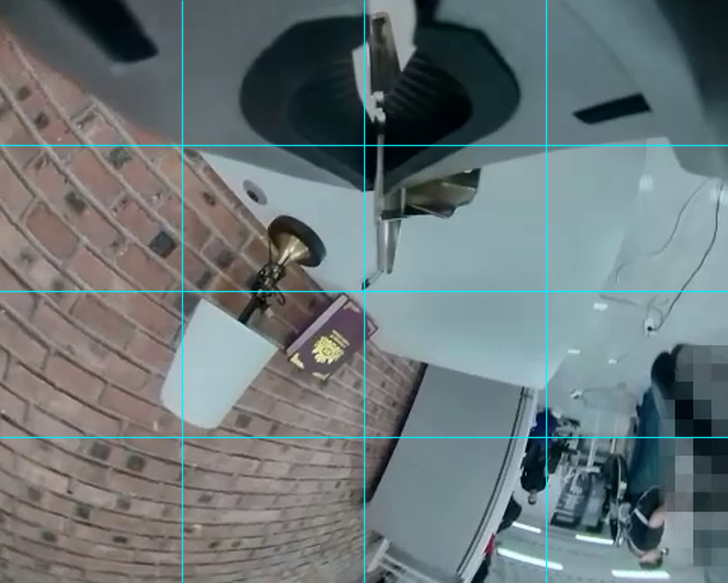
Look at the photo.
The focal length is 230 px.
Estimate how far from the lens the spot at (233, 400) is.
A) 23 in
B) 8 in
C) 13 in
C
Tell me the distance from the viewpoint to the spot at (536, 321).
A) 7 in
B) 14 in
B
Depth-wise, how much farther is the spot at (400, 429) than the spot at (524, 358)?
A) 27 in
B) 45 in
A
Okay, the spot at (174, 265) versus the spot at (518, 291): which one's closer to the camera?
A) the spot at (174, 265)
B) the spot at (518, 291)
B
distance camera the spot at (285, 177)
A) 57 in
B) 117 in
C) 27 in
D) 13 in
D
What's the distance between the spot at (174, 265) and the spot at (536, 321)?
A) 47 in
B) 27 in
B
